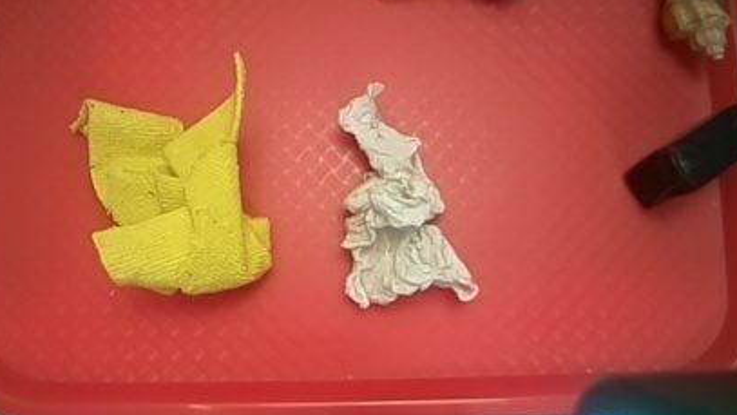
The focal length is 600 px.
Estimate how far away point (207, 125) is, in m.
0.271
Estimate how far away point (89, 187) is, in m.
0.294
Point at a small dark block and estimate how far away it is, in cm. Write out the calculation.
Position in the image: (698, 154)
Endpoints: (682, 135), (711, 181)
Apparent size = sqrt((711 - 682)^2 + (181 - 135)^2) = 54 px
Real size ≈ 2.4 cm
Distance from the camera = focal length * real size / apparent size = 600 * 2.4 / 54 = 26.7 cm
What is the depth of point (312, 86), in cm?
30.1
